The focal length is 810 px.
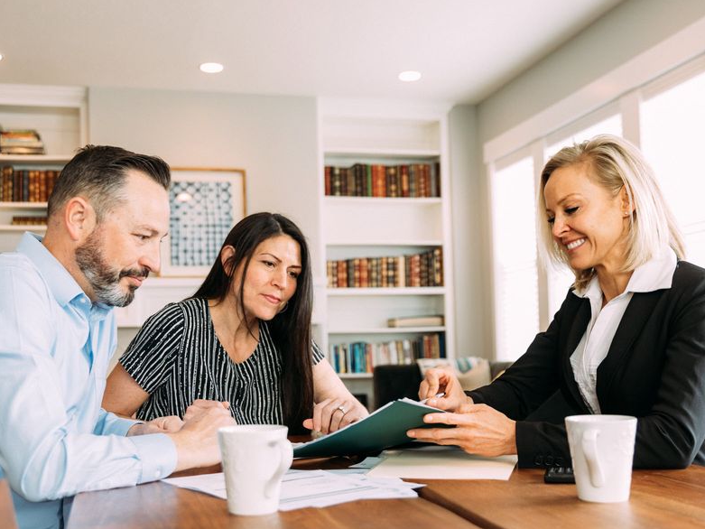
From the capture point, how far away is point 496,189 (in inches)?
227

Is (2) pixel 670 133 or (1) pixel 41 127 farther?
(1) pixel 41 127

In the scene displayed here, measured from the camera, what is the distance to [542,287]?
198 inches

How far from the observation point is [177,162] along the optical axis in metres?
5.44

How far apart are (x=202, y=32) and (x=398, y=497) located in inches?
148

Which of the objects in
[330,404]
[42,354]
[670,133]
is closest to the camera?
[42,354]

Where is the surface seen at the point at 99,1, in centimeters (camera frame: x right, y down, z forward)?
(-122, -127, 391)

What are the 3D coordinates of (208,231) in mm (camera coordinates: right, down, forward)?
(-976, -223, 5478)

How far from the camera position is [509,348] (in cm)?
562

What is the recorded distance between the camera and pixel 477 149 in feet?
19.8

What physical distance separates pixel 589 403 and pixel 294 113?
4294 mm

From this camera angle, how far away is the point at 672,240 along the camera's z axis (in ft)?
5.68

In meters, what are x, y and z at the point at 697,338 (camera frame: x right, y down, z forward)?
(0.58, 0.12, 1.39)

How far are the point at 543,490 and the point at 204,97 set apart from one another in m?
4.80

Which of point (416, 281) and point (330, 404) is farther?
point (416, 281)

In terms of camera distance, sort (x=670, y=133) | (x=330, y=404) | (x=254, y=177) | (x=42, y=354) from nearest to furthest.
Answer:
1. (x=42, y=354)
2. (x=330, y=404)
3. (x=670, y=133)
4. (x=254, y=177)

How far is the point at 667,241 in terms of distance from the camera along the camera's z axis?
5.58 feet

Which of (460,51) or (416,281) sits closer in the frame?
(460,51)

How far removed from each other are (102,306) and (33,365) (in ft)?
1.44

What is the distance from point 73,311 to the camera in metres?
1.46

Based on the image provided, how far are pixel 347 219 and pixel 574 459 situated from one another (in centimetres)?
510

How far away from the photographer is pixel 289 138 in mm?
5635

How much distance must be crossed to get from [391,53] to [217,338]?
303 centimetres
